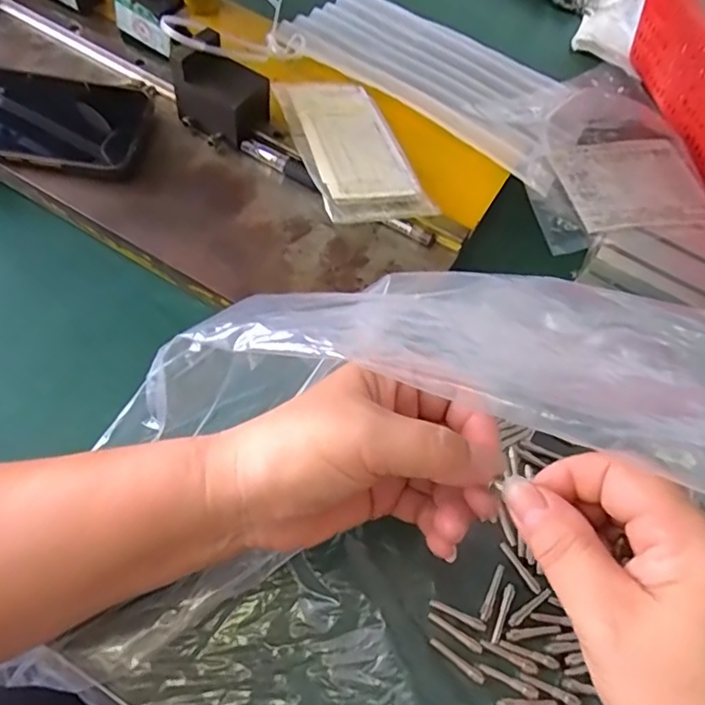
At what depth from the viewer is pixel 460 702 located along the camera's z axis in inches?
10.26

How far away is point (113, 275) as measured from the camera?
1.188 feet

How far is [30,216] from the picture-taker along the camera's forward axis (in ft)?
1.240

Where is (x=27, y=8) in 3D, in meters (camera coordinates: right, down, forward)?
(-0.247, -0.261, 0.431)

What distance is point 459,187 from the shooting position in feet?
1.354

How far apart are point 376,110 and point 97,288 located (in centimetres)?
23.9

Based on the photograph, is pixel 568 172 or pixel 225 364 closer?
pixel 225 364

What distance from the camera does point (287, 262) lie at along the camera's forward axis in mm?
357

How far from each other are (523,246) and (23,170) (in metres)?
0.346

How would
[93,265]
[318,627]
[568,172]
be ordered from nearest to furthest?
[318,627] → [93,265] → [568,172]

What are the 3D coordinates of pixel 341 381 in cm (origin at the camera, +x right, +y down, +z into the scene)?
(-0.5, 1.3, 24.8)

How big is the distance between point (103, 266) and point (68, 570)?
0.206 meters

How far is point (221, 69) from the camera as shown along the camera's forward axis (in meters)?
0.376

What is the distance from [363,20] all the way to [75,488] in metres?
0.482

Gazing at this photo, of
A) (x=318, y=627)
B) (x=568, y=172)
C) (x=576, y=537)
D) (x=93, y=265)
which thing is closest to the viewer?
(x=576, y=537)

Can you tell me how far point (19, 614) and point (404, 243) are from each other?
0.288 metres

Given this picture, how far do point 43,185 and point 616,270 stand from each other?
0.380 m

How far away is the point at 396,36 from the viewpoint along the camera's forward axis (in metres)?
0.519

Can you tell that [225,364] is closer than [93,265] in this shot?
Yes

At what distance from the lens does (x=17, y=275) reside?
1.173 ft

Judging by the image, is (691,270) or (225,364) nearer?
(225,364)

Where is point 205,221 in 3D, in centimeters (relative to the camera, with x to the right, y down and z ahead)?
(-9.5, -8.5, 36.7)

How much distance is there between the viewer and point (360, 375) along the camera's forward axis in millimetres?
250
